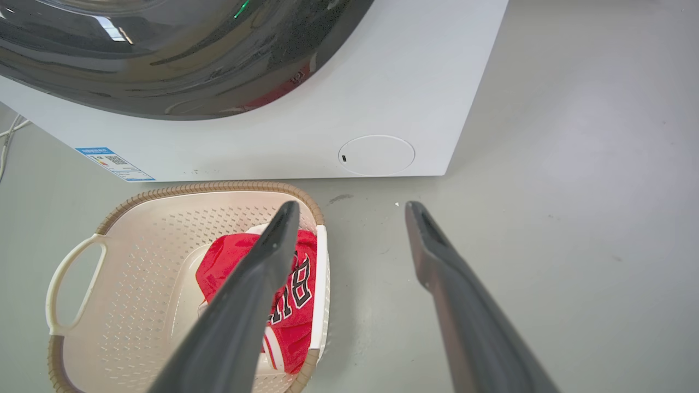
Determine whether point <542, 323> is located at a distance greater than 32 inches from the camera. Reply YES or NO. NO
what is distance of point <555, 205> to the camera approximately 17.1 inches
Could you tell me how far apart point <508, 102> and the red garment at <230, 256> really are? approximately 23.1 inches
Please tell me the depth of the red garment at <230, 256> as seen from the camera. approximately 14.3 inches
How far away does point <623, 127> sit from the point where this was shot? approximately 19.0 inches
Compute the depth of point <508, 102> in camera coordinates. approximately 21.3 inches
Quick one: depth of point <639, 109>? approximately 19.5 inches
